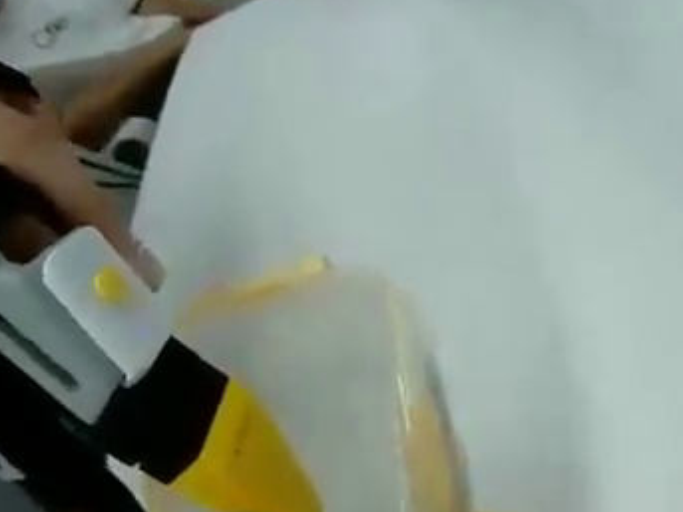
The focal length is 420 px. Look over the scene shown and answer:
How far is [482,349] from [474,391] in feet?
0.068

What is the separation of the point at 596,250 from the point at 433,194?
0.098m

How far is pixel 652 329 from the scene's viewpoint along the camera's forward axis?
162mm

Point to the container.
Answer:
(339, 389)

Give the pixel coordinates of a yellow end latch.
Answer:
[259,287]

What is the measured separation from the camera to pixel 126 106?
0.652 m

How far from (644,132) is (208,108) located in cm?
37.0

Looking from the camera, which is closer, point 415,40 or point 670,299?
point 670,299

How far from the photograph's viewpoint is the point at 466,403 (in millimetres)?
181

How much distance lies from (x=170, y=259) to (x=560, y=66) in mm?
323

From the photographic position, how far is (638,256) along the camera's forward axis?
7.10 inches

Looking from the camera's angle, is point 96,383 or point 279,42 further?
point 279,42

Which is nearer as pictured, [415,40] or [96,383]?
[96,383]

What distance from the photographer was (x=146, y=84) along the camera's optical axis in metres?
0.662

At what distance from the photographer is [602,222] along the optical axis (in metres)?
0.196

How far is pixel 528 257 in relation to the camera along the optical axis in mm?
203

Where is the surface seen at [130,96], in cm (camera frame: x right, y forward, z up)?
(-37.3, 64.9, 29.5)

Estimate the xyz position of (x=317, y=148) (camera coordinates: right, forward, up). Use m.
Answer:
(-0.017, 0.295, 0.077)

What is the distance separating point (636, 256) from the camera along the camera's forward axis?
0.594 feet

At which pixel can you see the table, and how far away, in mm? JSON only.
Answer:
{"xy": [616, 190], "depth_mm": 201}
